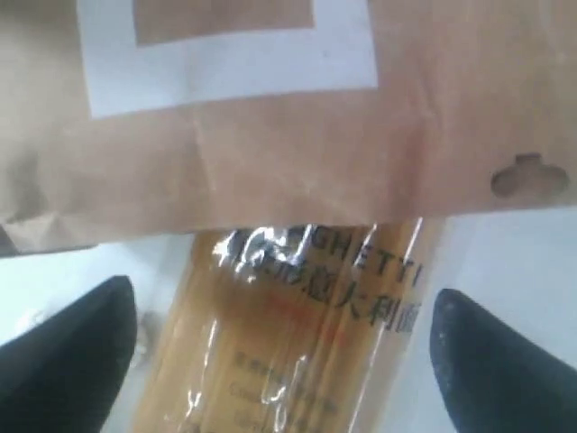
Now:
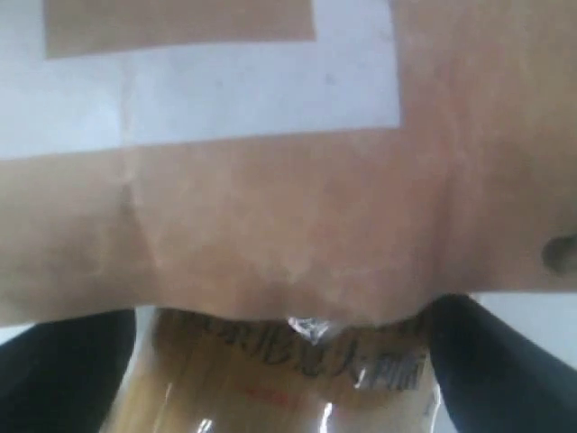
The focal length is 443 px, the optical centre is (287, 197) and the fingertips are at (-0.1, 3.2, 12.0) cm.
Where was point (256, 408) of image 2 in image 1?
[271, 314]
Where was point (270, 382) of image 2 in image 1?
[284, 295]
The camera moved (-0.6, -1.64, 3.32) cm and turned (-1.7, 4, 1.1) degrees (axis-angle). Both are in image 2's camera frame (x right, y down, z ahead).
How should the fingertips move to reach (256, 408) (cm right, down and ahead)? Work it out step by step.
Match in image 1: (271, 314)
Lens distortion: small
With the camera's turn undone = (271, 314) rotated by (1.7, -4, -1.1) degrees = (242, 301)
Shift in y = 301 − 408 = -107 px
Pixels from centre = 301 − 197 = 104 px
Depth = (focal length × move down − pixels from centre × move ahead) ÷ shift = (443 × (-1.64) − 104 × 3.32) ÷ (-107) = (-726.52 − 345.28) ÷ (-107) = -1071.8 ÷ (-107) = 10.0 cm
Right of the camera = (x − centre x) × depth ÷ focal length = (256 − 287) × 10.0 ÷ 443 = -0.7 cm
Down from the camera = (y − centre y) × depth ÷ focal length = (408 − 197) × 10.0 ÷ 443 = 4.8 cm
From the fingertips = (right, down, depth) − fingertips = (-0.7, 4.8, 10.0) − (-0.1, 3.2, 12.0) = (-0.6, 1.6, -2.0) cm
Would the fingertips close on that exact spot? yes
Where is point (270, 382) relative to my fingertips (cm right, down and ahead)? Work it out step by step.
Match in image 1: (284, 295)
Lens distortion: small
With the camera's turn undone = (284, 295) rotated by (1.7, -4, -1.1) degrees = (255, 282)
Shift in y = 282 − 382 = -100 px
Pixels from centre = 282 − 197 = 85 px
Depth = (focal length × move down − pixels from centre × move ahead) ÷ shift = (443 × (-1.64) − 85 × 3.32) ÷ (-100) = (-726.52 − 282.2) ÷ (-100) = -1008.72 ÷ (-100) = 10.1 cm
Right of the camera = (x − centre x) × depth ÷ focal length = (270 − 287) × 10.1 ÷ 443 = -0.4 cm
Down from the camera = (y − centre y) × depth ÷ focal length = (382 − 197) × 10.1 ÷ 443 = 4.2 cm
From the fingertips = (right, down, depth) − fingertips = (-0.4, 4.2, 10.1) − (-0.1, 3.2, 12.0) = (-0.3, 1.0, -1.9) cm
Would the fingertips close on that exact spot? yes
